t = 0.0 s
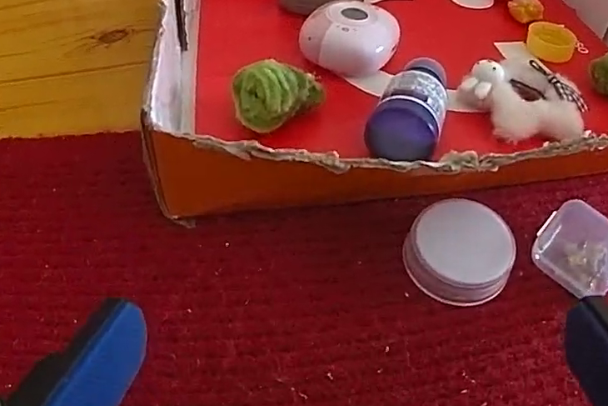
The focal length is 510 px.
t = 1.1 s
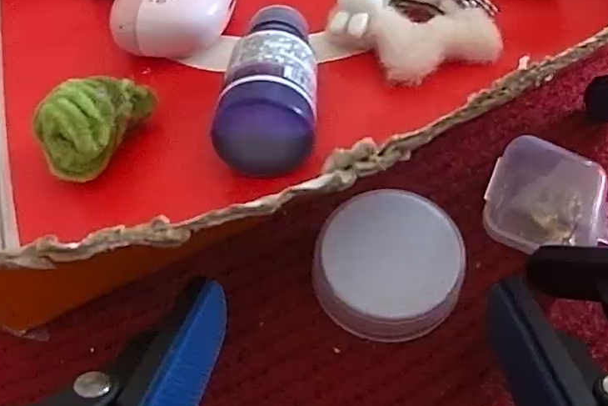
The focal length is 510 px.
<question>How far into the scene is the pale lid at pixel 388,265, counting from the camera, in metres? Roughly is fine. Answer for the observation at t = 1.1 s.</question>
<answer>0.12 m</answer>
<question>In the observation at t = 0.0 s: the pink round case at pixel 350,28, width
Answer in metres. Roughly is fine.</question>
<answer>0.04 m</answer>
